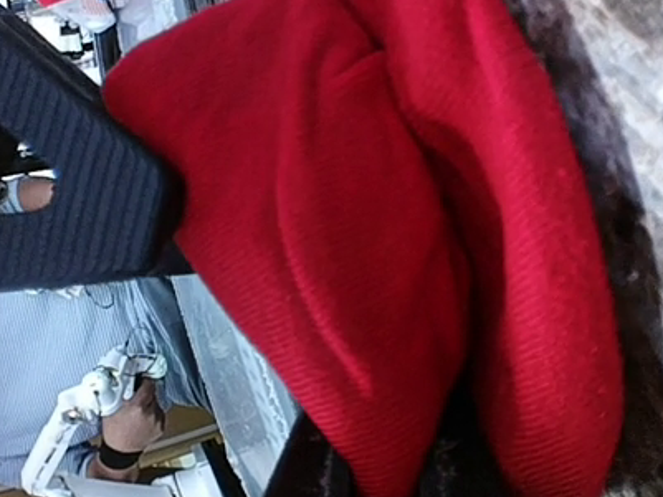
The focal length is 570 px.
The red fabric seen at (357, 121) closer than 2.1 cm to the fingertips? no
